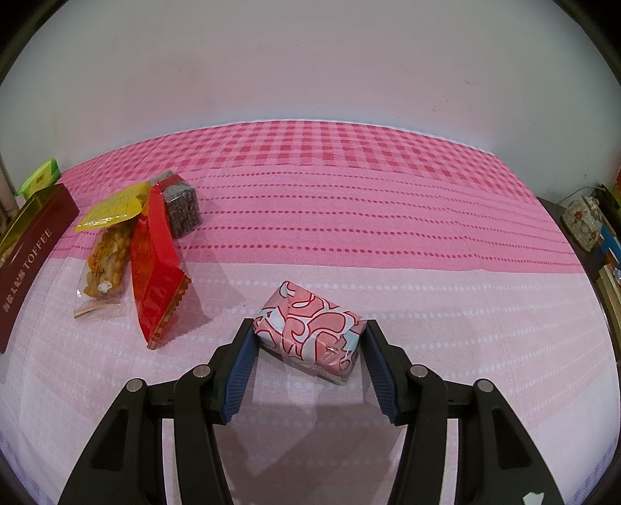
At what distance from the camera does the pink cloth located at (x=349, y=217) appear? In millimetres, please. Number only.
187
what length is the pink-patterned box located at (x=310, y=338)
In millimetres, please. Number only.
49
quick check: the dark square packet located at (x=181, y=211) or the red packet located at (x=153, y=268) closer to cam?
red packet
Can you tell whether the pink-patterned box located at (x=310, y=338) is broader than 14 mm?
Yes.
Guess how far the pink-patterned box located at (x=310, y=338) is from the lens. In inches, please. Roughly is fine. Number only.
4
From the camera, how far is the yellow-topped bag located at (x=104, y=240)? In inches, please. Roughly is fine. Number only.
6
